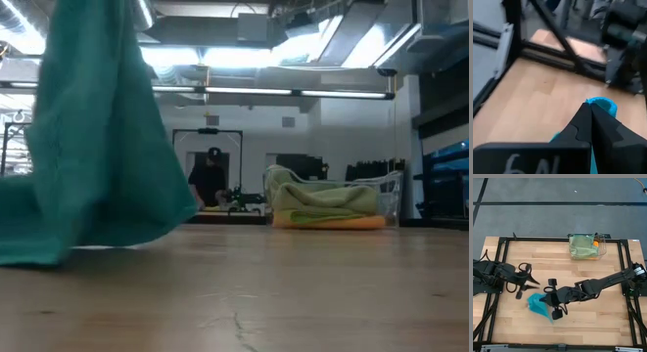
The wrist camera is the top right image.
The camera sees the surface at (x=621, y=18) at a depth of 5.5 inches.
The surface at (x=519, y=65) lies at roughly 20.0 inches from the camera.
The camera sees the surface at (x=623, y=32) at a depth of 6.1 inches.
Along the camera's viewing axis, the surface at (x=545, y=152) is 1.4 inches out.
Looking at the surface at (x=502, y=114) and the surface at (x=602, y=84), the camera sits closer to the surface at (x=502, y=114).
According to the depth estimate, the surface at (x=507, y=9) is 16.2 inches from the camera.
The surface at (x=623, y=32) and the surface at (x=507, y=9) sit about 14.0 inches from each other.
